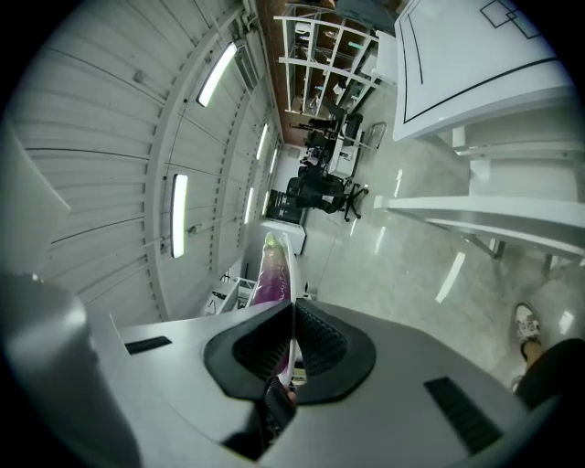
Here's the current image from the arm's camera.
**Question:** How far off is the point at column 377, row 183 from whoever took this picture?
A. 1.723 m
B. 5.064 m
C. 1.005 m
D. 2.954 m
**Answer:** A.

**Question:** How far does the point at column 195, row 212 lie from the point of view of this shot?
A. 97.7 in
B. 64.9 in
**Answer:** A.

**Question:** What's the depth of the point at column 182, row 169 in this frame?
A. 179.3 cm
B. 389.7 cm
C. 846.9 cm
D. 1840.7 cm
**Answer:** A.

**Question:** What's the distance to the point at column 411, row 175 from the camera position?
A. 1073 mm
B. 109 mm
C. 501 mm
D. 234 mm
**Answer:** A.

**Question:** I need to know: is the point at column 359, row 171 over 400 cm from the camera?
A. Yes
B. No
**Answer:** B.

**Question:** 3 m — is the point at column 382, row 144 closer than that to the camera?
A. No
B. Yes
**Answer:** B.

